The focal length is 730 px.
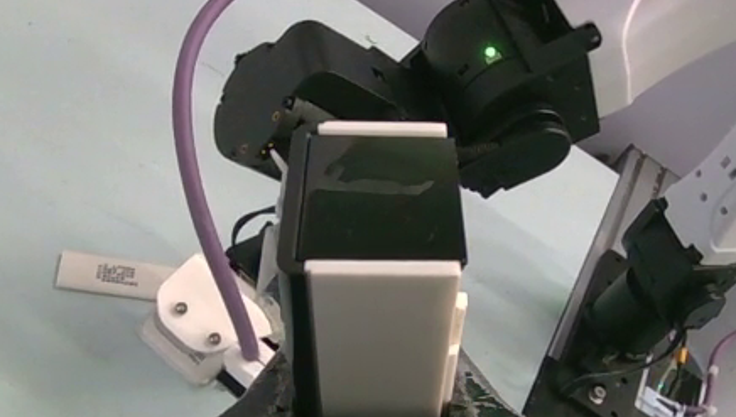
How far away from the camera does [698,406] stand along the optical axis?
24.22 inches

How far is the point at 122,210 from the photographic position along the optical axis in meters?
0.54

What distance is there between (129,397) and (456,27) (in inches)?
11.56

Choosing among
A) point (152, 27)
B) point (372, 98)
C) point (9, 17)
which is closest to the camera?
point (372, 98)

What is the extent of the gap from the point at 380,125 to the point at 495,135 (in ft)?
0.77

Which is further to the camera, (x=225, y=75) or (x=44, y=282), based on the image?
(x=225, y=75)

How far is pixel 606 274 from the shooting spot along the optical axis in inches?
26.71

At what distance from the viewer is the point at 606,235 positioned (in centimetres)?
73.9

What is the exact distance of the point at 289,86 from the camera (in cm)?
30.6

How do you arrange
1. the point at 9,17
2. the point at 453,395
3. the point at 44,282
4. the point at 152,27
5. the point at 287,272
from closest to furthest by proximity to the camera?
the point at 287,272, the point at 453,395, the point at 44,282, the point at 9,17, the point at 152,27

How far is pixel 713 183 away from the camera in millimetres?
498

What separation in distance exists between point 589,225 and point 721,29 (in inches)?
16.57

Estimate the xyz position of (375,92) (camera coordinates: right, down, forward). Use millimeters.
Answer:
(4, -50, 323)

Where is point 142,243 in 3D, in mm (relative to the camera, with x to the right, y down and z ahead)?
(-162, 26, 526)

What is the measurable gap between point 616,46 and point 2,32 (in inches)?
20.23

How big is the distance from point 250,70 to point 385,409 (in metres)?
0.25

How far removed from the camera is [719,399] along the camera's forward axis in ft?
2.09

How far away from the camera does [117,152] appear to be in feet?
1.89

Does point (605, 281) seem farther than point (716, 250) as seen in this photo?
Yes

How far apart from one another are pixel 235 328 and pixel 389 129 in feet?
0.76

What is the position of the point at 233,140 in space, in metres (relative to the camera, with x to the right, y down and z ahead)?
(-0.058, -0.029, 0.322)

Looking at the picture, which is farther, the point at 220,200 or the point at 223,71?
the point at 223,71

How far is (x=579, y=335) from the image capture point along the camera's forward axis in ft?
2.02
